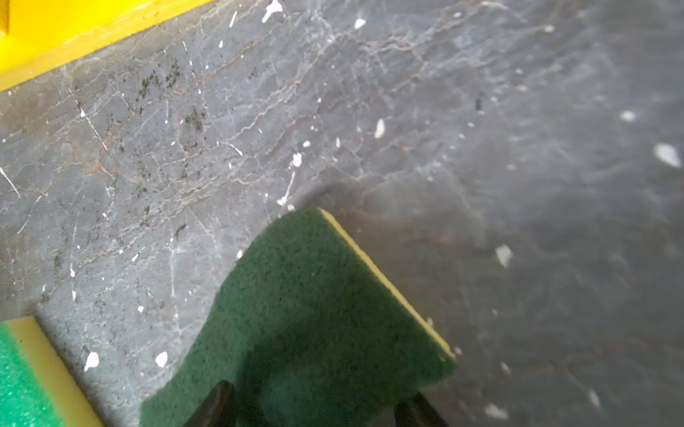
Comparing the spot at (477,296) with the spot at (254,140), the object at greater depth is the spot at (254,140).
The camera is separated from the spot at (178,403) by 10.3 cm.
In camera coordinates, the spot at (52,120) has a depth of 18.1 cm.
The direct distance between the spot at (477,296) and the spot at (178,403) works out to 11.7 cm.
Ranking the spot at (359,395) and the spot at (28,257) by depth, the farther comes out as the spot at (28,257).
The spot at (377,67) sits 12.3 cm from the camera.
